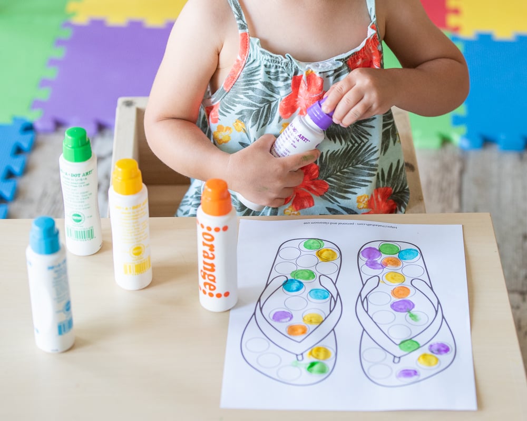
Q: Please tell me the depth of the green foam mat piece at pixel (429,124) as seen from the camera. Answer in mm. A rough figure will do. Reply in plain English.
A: Measured from the camera, the green foam mat piece at pixel (429,124) is 1919 millimetres away.
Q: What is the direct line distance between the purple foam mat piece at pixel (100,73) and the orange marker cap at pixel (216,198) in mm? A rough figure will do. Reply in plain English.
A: A string stretched from the purple foam mat piece at pixel (100,73) to the orange marker cap at pixel (216,198) would measure 1298 millimetres.
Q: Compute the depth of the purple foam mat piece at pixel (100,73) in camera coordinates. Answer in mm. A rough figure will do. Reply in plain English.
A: Relative to the camera, the purple foam mat piece at pixel (100,73) sits at a depth of 2039 millimetres.
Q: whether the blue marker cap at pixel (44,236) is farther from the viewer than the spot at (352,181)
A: No
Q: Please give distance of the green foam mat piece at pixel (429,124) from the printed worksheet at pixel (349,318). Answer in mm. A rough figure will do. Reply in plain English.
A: Measured in 3D, the distance from the green foam mat piece at pixel (429,124) to the printed worksheet at pixel (349,318) is 1112 millimetres.
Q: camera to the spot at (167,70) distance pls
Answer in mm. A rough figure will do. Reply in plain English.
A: By my estimate, the spot at (167,70) is 1077 millimetres from the camera.
